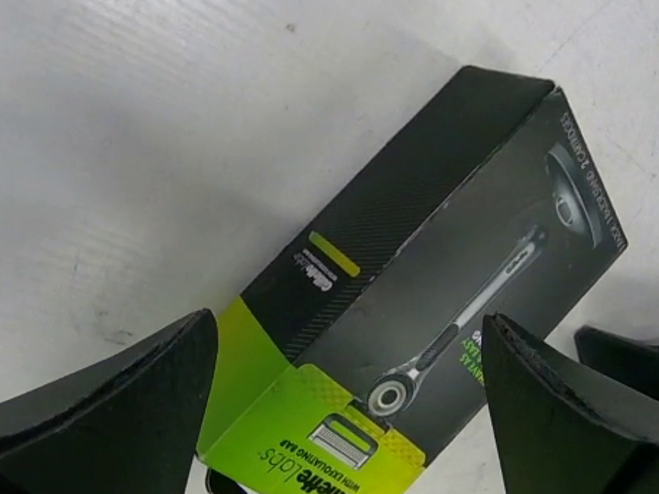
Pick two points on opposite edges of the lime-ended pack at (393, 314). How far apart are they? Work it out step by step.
Actual span ≈ 18.0 cm
Opposite edges: (238, 483), (574, 119)
Span in the image = √((574 − 238)² + (483 − 119)²) = 495 px
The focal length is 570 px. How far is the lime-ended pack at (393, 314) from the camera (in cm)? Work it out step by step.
Depth = focal length × actual span ÷ span in the image = 570 × 18.0 ÷ 495 = 20.7 cm
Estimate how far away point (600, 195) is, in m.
0.24
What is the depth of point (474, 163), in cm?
20.0
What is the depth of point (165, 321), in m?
0.22
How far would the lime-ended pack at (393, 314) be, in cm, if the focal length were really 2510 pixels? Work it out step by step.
Depth = focal length × actual span ÷ span in the image = 2510 × 18.0 ÷ 495 = 91.3 cm
